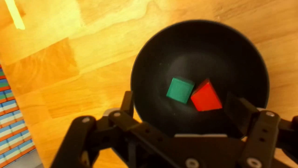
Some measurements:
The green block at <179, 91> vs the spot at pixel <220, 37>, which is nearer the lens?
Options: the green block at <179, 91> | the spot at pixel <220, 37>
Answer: the spot at pixel <220, 37>
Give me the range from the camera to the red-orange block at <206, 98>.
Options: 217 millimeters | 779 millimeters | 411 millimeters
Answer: 217 millimeters
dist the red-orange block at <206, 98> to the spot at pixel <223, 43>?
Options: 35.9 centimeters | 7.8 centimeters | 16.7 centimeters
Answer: 7.8 centimeters
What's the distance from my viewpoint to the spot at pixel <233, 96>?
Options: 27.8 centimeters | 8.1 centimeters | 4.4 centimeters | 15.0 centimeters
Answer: 15.0 centimeters
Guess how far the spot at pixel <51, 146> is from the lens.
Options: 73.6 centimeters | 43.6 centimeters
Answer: 43.6 centimeters
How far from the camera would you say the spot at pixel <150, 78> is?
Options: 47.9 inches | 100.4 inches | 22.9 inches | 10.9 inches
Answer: 10.9 inches
